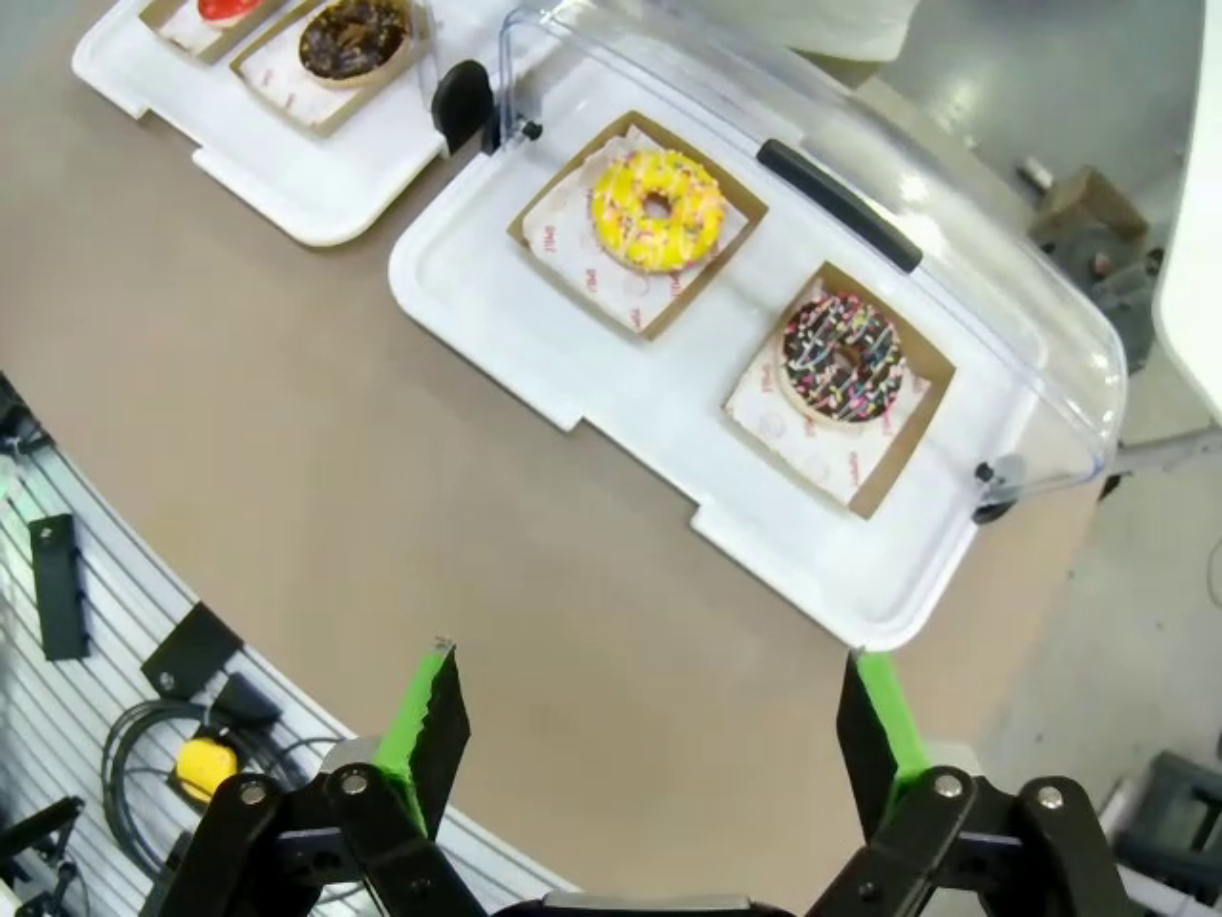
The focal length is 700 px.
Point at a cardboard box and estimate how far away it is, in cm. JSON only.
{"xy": [745, 201], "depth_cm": 46.2}
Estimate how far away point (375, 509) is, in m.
0.437
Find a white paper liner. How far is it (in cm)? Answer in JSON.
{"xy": [558, 228], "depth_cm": 46.3}
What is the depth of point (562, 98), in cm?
46.9
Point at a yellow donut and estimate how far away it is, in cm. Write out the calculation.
Location: (669, 180)
Opposite edges: (590, 212), (722, 212)
Size in pixels = 722 - 590 = 132 px
Actual size ≈ 9.0 cm
Distance = focal length * actual size / size in pixels = 700 * 9.0 / 132 = 47.7 cm
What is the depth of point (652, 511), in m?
0.438
